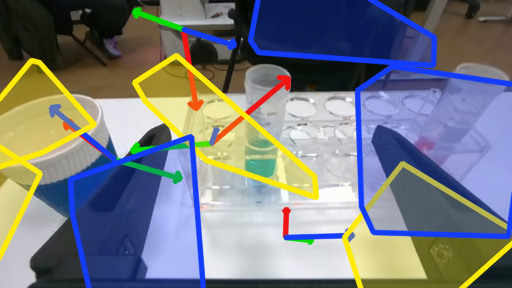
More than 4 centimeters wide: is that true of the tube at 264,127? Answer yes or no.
No
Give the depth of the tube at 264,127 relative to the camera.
18.0 centimeters
